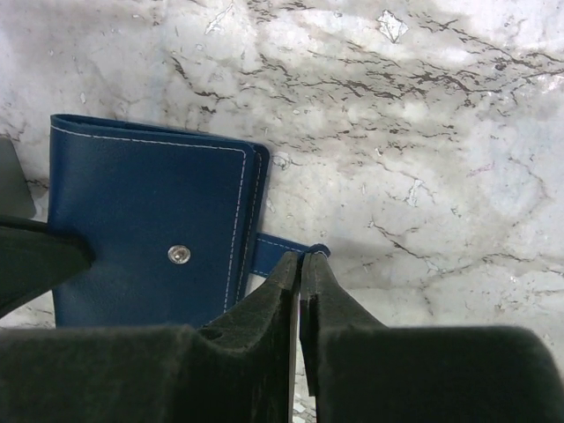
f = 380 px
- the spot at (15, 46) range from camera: 7.5 in
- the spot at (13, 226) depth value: 5.9 in
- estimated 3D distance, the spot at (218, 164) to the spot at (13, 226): 3.0 in
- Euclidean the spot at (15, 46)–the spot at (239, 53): 4.4 in
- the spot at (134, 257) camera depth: 6.5 in
